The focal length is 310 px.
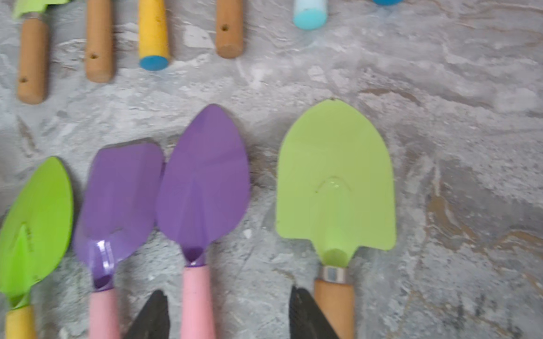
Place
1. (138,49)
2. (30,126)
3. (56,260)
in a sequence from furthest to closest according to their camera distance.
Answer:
(30,126) → (138,49) → (56,260)

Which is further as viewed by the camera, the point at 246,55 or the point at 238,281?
the point at 246,55

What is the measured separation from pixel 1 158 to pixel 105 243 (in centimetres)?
16.3

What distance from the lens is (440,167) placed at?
218mm

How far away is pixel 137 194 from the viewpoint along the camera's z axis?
0.732ft

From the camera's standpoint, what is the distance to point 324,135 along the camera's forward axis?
229mm

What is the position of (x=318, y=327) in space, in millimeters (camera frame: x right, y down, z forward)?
(10, 35, 82)

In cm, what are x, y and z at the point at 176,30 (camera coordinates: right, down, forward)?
(-8.9, -12.0, 26.7)

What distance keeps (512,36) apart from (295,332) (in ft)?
0.787

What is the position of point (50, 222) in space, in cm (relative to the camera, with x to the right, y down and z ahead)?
(-17.0, 3.8, 22.5)

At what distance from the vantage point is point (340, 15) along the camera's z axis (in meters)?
0.247

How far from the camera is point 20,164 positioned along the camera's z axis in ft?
0.862

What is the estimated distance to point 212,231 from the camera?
20.4 cm

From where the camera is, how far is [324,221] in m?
0.205

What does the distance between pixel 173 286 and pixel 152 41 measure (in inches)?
7.07

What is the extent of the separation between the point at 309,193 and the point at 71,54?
0.261 metres

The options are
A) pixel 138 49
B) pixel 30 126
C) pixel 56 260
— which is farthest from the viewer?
pixel 30 126

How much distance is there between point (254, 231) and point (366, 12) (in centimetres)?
18.0

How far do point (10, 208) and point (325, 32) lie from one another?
0.296 m

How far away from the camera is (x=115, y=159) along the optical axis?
0.240 meters

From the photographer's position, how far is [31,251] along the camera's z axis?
0.216m

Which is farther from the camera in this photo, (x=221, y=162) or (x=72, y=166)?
(x=72, y=166)
